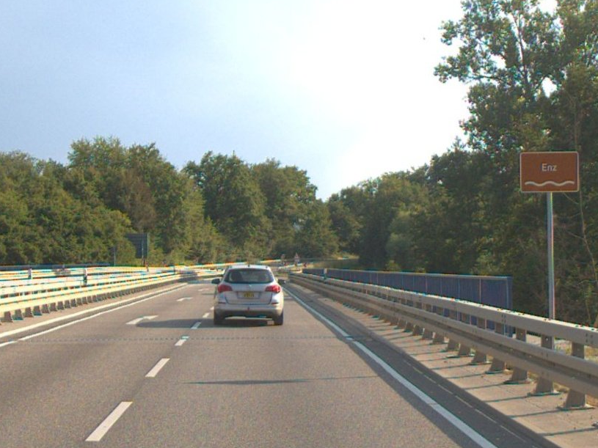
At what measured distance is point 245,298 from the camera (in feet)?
93.8

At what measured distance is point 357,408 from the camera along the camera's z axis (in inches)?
493

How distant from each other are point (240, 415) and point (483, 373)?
4891 mm

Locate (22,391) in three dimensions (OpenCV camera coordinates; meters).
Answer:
(-3.24, 1.88, 13.80)

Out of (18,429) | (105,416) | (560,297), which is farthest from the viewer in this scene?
(560,297)

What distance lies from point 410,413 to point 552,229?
54.9m

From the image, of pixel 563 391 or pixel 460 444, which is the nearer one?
pixel 460 444

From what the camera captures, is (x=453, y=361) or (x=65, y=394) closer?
(x=65, y=394)

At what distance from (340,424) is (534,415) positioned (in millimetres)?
1909

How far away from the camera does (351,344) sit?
22.5 metres

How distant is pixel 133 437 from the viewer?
33.9 ft

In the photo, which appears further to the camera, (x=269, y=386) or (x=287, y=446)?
(x=269, y=386)

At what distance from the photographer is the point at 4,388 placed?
14180mm

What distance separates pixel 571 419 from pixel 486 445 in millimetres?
1434

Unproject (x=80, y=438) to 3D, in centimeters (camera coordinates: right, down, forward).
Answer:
(-193, 180, 1037)

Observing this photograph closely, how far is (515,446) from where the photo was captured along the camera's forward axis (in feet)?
32.8

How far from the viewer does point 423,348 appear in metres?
20.2

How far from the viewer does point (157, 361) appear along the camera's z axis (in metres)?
18.1

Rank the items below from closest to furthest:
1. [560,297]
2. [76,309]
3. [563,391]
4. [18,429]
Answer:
[18,429]
[563,391]
[76,309]
[560,297]

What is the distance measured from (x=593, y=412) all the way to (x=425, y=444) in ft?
7.85

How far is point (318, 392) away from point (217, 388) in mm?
1245

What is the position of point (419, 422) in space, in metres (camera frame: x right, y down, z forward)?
(1.18, 1.86, 11.57)

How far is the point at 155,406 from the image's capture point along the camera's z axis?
12.6 meters
